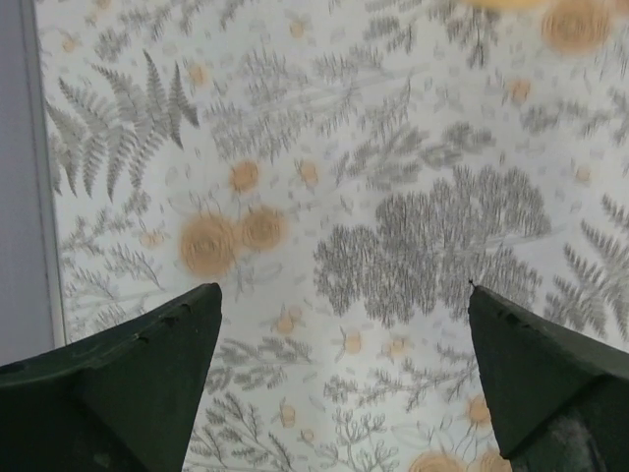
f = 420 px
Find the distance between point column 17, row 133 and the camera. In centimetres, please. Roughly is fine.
It's 35 centimetres away.
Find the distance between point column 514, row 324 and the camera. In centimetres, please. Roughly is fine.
It's 10 centimetres away.
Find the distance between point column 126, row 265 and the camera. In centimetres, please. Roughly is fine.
It's 32 centimetres away.
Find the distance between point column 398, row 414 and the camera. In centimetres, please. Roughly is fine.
It's 27 centimetres away.
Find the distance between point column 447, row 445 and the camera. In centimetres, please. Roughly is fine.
It's 26 centimetres away.
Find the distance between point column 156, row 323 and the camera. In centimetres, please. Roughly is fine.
It's 11 centimetres away.
